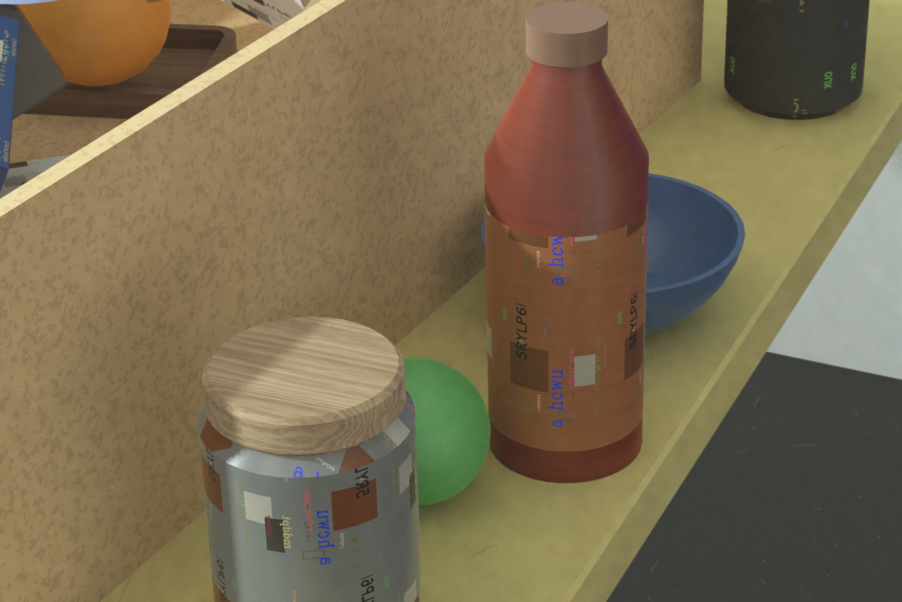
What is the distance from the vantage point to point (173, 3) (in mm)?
1304

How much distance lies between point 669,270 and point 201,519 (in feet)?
0.865

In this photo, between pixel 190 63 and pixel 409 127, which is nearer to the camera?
pixel 409 127

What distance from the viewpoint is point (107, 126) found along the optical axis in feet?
3.802

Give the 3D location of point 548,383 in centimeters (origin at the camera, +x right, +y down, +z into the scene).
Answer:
(3.7, 3.2, 85.0)

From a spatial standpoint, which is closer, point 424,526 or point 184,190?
point 184,190

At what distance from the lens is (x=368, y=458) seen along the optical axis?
0.713m

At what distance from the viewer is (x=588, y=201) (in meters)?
0.810

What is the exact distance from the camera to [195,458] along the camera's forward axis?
0.846 metres

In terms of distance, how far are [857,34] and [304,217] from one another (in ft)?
1.277

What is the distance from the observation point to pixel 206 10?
4.242 feet

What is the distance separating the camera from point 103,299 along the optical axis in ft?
2.526

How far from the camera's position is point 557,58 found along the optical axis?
0.799 meters

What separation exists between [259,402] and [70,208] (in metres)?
0.097

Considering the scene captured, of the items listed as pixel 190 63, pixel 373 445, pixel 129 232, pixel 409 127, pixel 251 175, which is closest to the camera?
pixel 373 445

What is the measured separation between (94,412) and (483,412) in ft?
0.499

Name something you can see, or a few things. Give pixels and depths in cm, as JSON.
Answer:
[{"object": "jar", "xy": [310, 466], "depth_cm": 70.7}]

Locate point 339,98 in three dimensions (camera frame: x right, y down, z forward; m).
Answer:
(-0.044, -0.080, 0.875)
